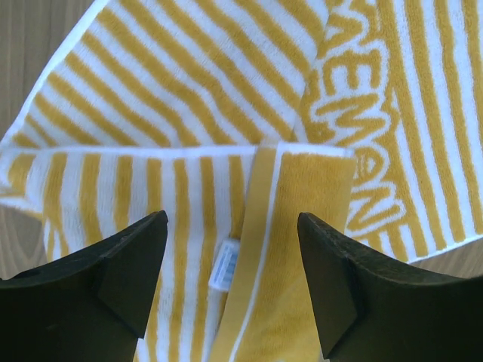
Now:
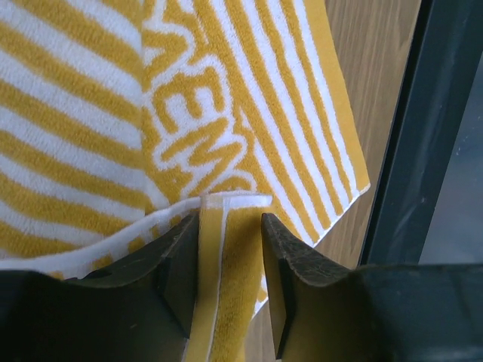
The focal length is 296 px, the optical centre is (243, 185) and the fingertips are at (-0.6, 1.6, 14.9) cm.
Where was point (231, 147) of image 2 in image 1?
[374, 121]
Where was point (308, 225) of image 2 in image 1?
[435, 226]
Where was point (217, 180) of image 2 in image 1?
[354, 145]
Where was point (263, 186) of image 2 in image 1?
[395, 166]
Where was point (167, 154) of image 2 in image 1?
[321, 110]
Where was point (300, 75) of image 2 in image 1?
[466, 72]
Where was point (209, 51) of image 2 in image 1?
[378, 37]
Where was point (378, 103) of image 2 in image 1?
out of view
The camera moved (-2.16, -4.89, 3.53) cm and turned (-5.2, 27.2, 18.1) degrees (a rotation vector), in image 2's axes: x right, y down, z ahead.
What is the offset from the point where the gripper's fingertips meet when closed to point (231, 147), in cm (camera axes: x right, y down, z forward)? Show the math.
In image 1: (374, 121)
Lens distortion: small
Without the rotation = (374, 121) rotated by (5.2, -27.2, -18.1) degrees = (200, 83)
Shift in y = 83 - 147 = -64 px
Pixels from centre = 83 - 185 = -102 px
Depth = (focal length * move down - pixels from centre * move ahead) / shift = (296 * (-4.89) - (-102) * 3.53) / (-64) = (-1447.44 - (-360.06)) / (-64) = -1087.38 / (-64) = 17.0 cm
Right of the camera = (x - centre x) * depth / focal length = (231 - 243) * 17.0 / 296 = -0.7 cm
Down from the camera = (y - centre y) * depth / focal length = (147 - 185) * 17.0 / 296 = -2.2 cm
Offset = (right, down, depth) - fingertips = (-0.7, -2.2, 17.0) - (-0.6, 1.6, 14.9) = (-0.1, -3.8, 2.1) cm
Would the fingertips close on that exact spot? no
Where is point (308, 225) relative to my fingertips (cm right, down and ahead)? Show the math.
In image 1: (435, 226)
Lens distortion: small
Without the rotation = (435, 226) rotated by (5.2, -27.2, -18.1) degrees = (273, 163)
Shift in y = 163 - 225 = -62 px
Pixels from centre = 163 - 185 = -22 px
Depth = (focal length * move down - pixels from centre * move ahead) / shift = (296 * (-4.89) - (-22) * 3.53) / (-62) = (-1447.44 - (-77.66)) / (-62) = -1369.78 / (-62) = 22.1 cm
Right of the camera = (x - centre x) * depth / focal length = (308 - 243) * 22.1 / 296 = 4.9 cm
Down from the camera = (y - centre y) * depth / focal length = (225 - 185) * 22.1 / 296 = 3.0 cm
Offset = (right, down, depth) - fingertips = (4.9, 3.0, 22.1) - (-0.6, 1.6, 14.9) = (5.5, 1.4, 7.2) cm
Would the fingertips close on that exact spot? no
